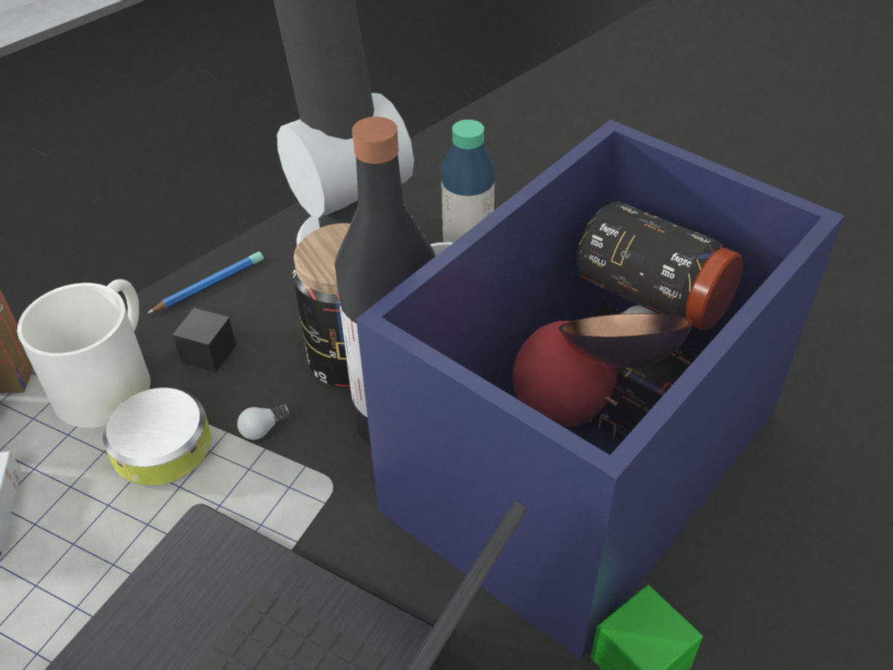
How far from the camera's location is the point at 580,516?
0.571 m

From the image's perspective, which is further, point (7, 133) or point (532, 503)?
point (7, 133)

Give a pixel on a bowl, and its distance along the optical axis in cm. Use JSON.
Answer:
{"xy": [626, 345], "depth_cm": 64.4}

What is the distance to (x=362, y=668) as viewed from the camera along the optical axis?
2.182 feet

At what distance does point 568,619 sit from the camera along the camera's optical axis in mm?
660

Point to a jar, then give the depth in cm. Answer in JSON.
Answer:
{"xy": [658, 264], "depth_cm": 71.5}

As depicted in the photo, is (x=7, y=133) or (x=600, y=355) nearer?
(x=600, y=355)

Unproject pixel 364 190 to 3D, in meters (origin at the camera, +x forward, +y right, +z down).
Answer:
(0.647, -0.056, -0.098)

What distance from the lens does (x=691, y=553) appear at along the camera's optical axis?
29.17 inches

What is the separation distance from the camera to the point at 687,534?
0.753 meters

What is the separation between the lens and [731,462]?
0.790m

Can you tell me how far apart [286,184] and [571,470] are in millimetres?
990

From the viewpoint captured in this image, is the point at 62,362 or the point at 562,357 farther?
the point at 62,362

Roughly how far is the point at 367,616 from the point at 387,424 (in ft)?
0.475

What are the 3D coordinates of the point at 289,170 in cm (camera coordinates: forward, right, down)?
(90.3, -15.0, -15.7)

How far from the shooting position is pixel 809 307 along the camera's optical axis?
0.741 m

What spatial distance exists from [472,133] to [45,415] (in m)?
0.467

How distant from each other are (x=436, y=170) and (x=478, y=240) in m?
0.449

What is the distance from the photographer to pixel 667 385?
2.485ft
